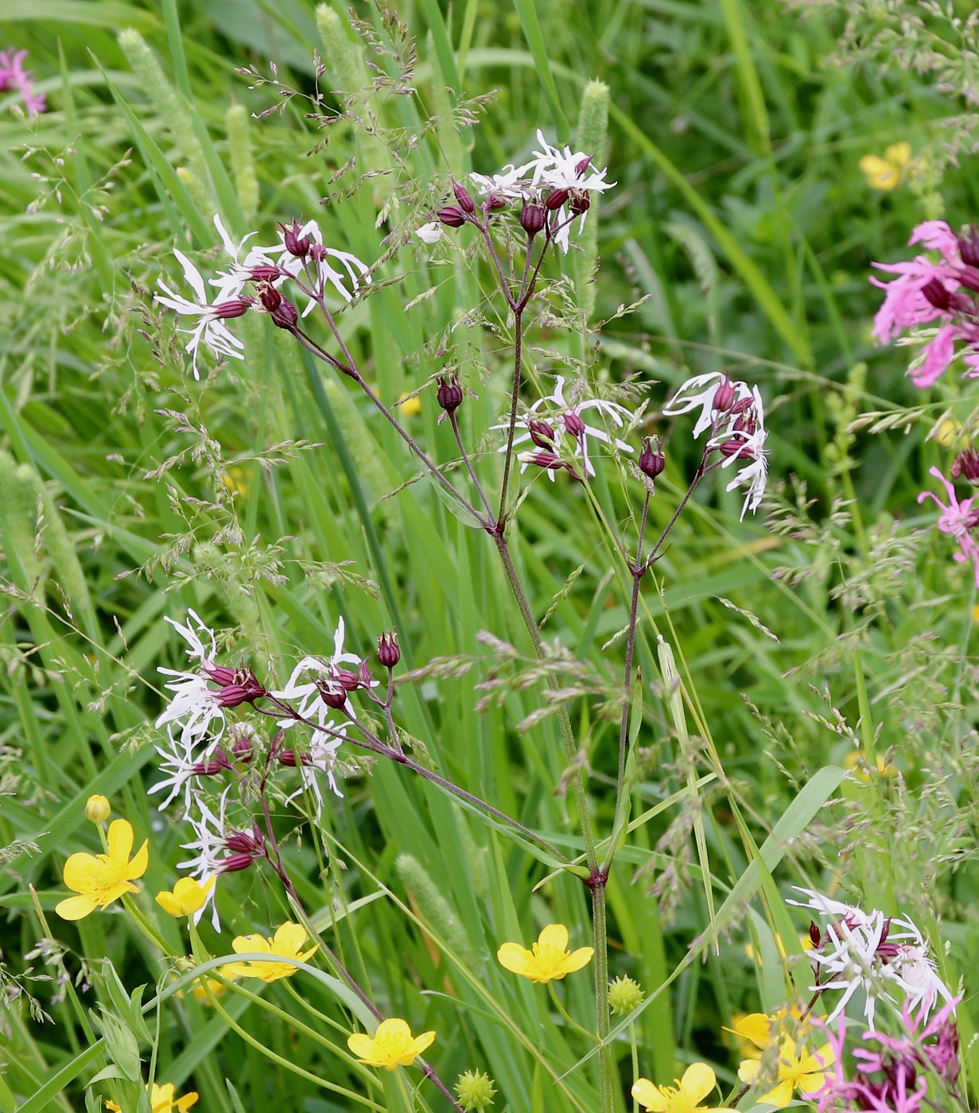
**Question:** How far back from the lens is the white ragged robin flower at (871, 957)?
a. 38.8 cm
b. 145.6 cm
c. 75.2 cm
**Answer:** a. 38.8 cm

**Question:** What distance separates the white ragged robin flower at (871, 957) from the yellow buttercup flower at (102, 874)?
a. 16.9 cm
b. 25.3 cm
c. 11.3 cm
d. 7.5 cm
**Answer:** a. 16.9 cm

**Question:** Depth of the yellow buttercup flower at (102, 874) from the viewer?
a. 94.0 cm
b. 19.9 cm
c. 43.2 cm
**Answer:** c. 43.2 cm

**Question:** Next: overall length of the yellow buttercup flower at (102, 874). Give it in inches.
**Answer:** 1.0 in

